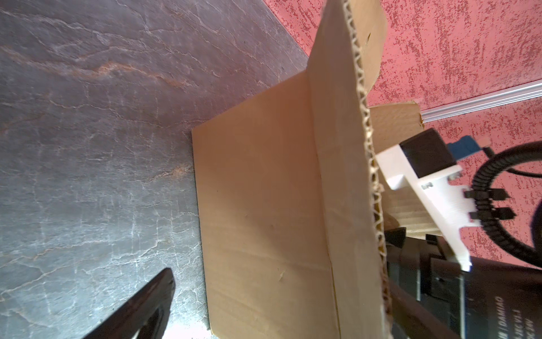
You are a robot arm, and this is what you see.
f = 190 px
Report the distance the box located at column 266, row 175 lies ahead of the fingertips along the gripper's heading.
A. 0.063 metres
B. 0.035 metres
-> A
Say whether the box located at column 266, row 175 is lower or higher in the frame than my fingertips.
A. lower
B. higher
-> B
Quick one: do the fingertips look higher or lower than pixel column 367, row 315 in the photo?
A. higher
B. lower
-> A
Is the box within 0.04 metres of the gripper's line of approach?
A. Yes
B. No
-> A
